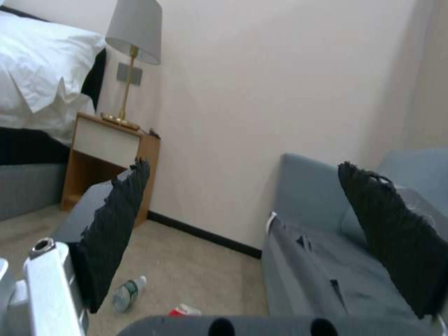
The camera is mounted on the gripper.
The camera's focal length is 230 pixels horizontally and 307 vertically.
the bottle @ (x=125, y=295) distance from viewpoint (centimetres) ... 76.1
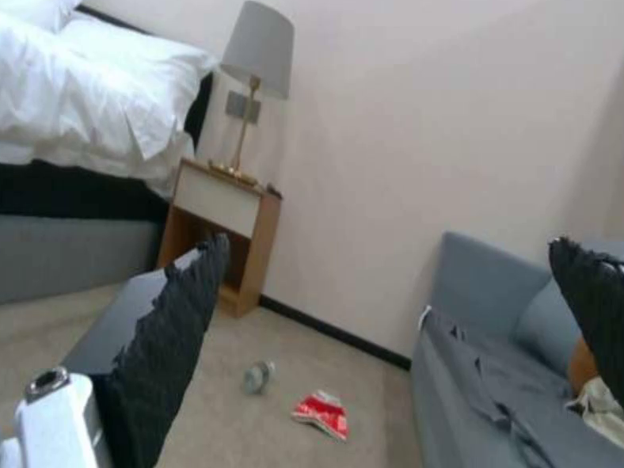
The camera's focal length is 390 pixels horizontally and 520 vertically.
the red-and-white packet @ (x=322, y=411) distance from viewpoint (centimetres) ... 116.9
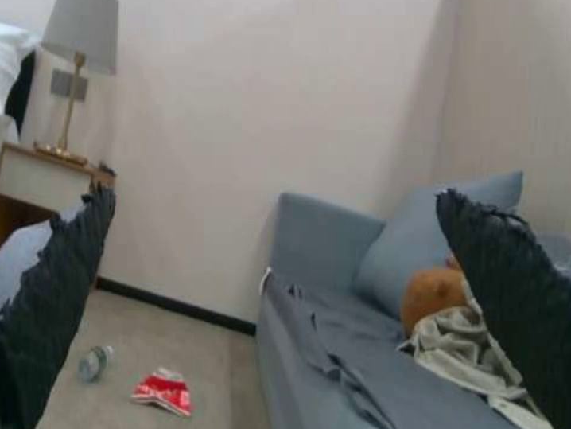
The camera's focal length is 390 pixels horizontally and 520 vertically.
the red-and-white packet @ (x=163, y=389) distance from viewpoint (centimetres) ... 114.9
